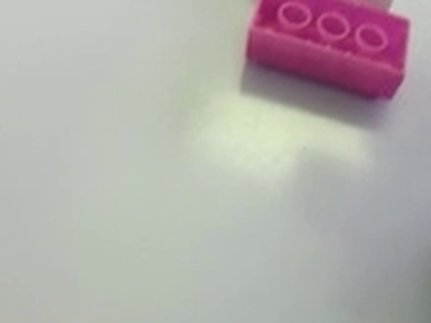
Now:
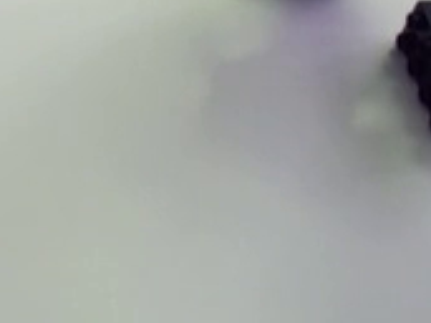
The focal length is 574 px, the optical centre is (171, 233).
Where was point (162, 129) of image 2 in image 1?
out of view
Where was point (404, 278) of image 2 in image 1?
out of view
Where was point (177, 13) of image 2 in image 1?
[192, 222]
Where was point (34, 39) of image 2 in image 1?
[4, 278]
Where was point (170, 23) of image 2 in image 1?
[184, 240]
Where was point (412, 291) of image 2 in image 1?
out of view
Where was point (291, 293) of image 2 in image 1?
out of view
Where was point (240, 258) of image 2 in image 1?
out of view
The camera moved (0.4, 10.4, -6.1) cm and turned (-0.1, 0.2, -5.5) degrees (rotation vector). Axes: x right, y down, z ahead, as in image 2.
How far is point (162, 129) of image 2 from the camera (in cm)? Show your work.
In image 1: out of view, so can't triangulate
Estimated depth ≈ 24.5 cm
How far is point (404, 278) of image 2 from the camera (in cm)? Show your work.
In image 1: out of view, so can't triangulate
Estimated depth ≈ 22.4 cm
